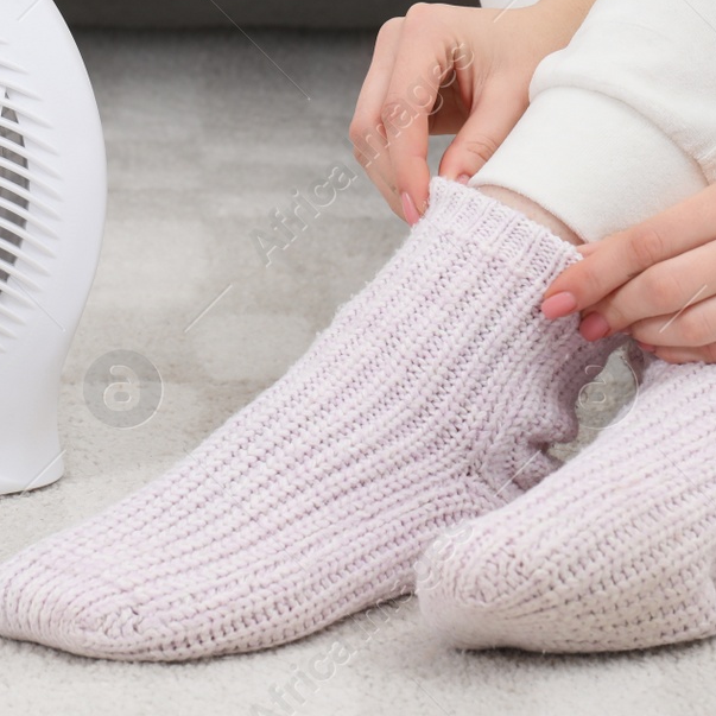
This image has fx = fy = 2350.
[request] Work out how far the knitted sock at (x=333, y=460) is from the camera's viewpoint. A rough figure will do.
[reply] 0.90 m.
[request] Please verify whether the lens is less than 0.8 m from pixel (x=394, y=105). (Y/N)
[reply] N.
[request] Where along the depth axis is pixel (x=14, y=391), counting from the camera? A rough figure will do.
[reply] 0.98 m.
